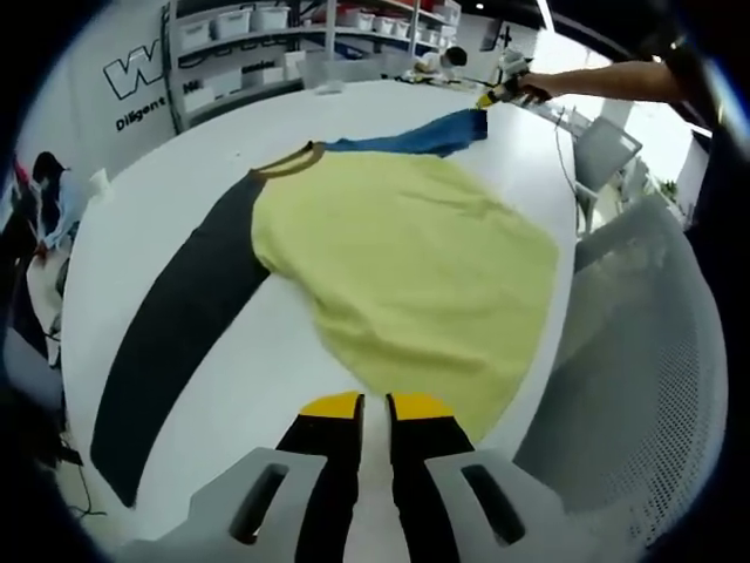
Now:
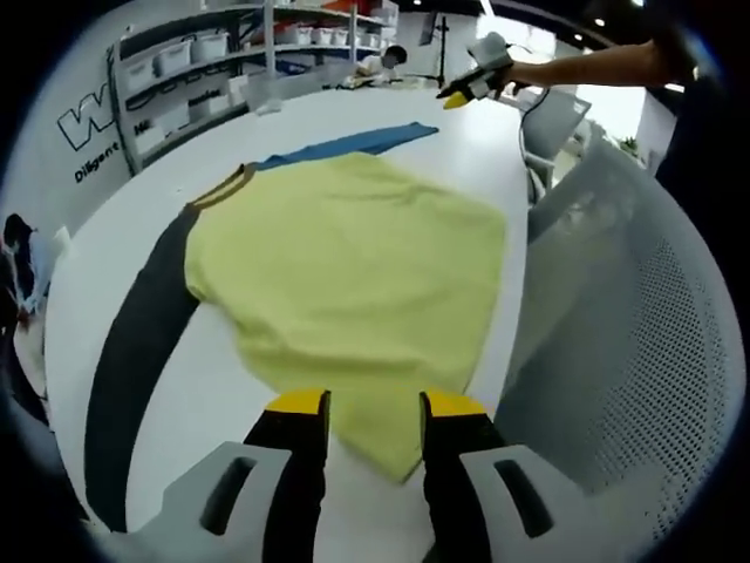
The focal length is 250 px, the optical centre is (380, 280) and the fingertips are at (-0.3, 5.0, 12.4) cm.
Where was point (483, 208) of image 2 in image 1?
[540, 232]
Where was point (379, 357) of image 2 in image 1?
[450, 355]
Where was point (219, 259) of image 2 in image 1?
[293, 233]
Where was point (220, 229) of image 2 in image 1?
[291, 202]
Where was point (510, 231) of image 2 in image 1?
[560, 259]
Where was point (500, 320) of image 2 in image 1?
[546, 339]
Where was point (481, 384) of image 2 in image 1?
[526, 392]
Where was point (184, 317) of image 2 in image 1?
[252, 284]
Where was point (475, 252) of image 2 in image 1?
[531, 274]
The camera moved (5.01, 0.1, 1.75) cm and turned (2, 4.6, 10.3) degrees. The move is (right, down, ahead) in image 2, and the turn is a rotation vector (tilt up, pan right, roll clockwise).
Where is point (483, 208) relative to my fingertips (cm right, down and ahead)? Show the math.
Match in image 1: (540, 232)
Lens distortion: too large to triangulate
Estimated depth ~ 29.3 cm
Right of the camera ~ 13.3 cm
Down from the camera ~ -9.4 cm
Offset = (right, down, depth) - fingertips = (13.3, -9.4, 29.3) - (-0.3, 5.0, 12.4) = (13.6, -14.4, 16.9) cm
Is that point where the fingertips would close? no
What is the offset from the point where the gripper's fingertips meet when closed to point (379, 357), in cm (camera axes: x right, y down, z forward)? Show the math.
Match in image 1: (450, 355)
Lens distortion: too large to triangulate
Estimated depth ~ 16.5 cm
Right of the camera = (x - centre x) * depth / focal length = (379 - 380) * 16.5 / 250 = -0.1 cm
Down from the camera = (y - centre y) * depth / focal length = (357 - 280) * 16.5 / 250 = 5.1 cm
Offset = (right, down, depth) - fingertips = (-0.1, 5.1, 16.5) - (-0.3, 5.0, 12.4) = (0.2, 0.1, 4.1) cm
Is that point where the fingertips would close? no
